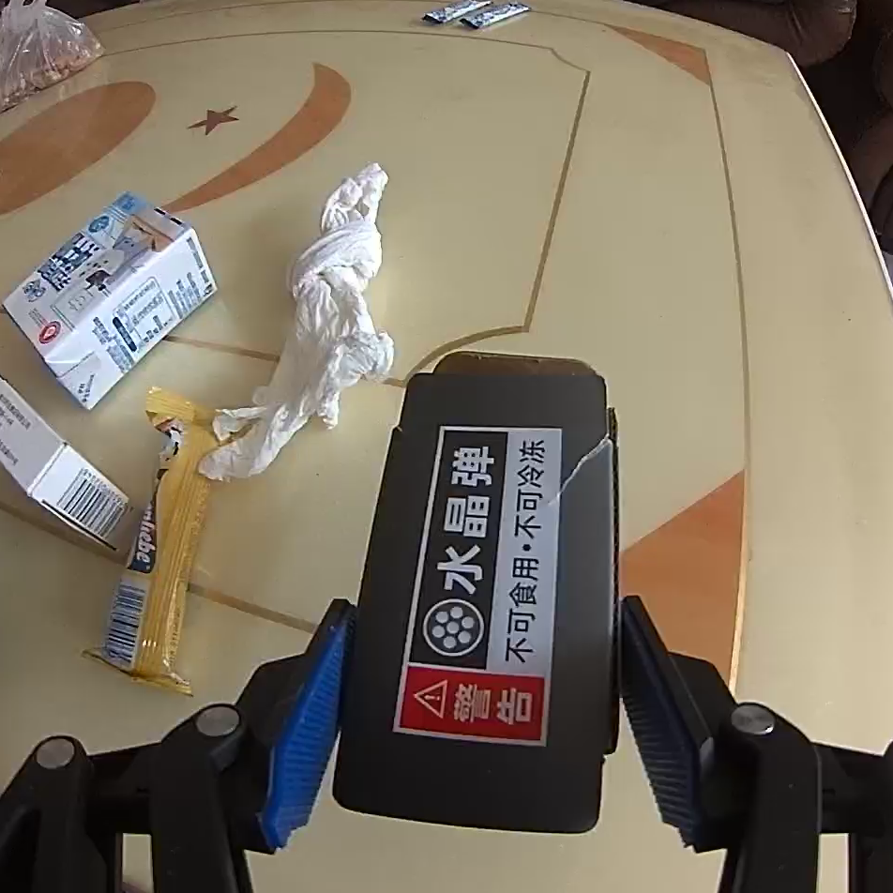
If you covered the left half of this photo with your hand, would most of the yellow wrapper still be visible?
no

Which side of the image, left or right, is nearer to the yellow wrapper?
left

